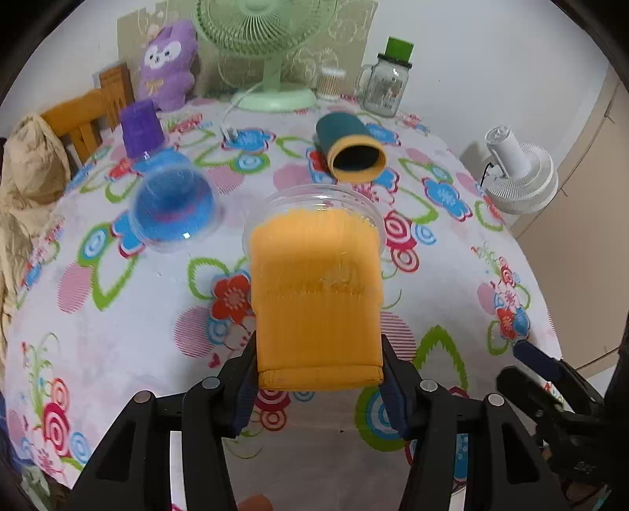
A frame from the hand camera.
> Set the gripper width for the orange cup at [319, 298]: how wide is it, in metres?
About 0.05 metres
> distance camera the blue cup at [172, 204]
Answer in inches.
About 8 inches
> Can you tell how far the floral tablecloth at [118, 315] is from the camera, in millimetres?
About 146 millimetres
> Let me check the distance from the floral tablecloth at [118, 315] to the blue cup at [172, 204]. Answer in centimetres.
About 12 centimetres
